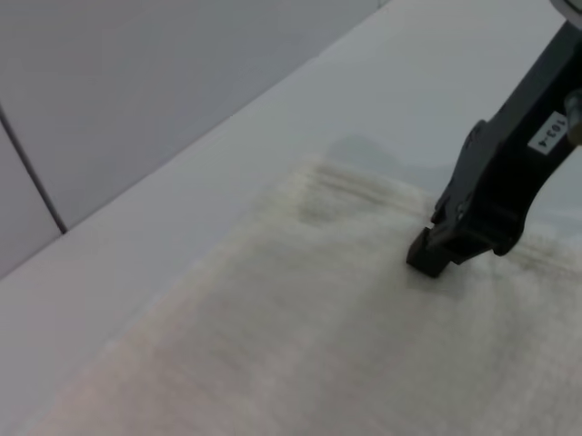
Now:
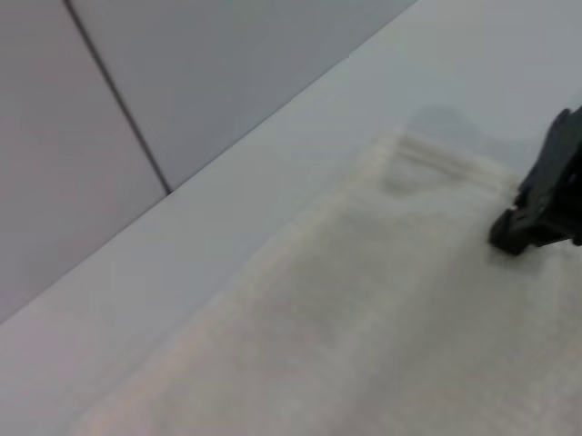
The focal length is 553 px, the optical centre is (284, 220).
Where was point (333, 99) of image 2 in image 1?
[248, 133]
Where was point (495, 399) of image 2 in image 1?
out of view
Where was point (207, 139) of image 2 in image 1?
[110, 172]
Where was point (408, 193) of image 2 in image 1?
[326, 221]
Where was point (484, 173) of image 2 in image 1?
[402, 199]
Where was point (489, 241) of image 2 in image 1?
[407, 262]
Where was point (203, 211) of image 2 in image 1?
[103, 250]
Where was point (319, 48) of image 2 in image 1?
[232, 82]
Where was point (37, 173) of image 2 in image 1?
out of view
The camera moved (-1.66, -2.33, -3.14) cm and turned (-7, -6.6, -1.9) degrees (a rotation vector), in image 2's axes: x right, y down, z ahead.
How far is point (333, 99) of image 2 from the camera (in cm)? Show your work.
Same point in image 1: (248, 133)
Lens distortion: small
With the camera's turn undone = (248, 133) rotated by (7, 6.6, 1.9) degrees = (316, 62)
Disparity in y = 62 - 99 = -37 px
Pixels from centre = 62 - 220 = -158 px
Depth = (focal length * move down - pixels from centre * move ahead) / disparity = (553 * (-2.33) - (-158) * (-3.14)) / (-37) = (-1288.49 - 496.12) / (-37) = -1784.61 / (-37) = 48.2 cm
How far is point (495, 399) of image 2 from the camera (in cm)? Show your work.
Same point in image 1: out of view, so can't triangulate
Depth: about 28.5 cm
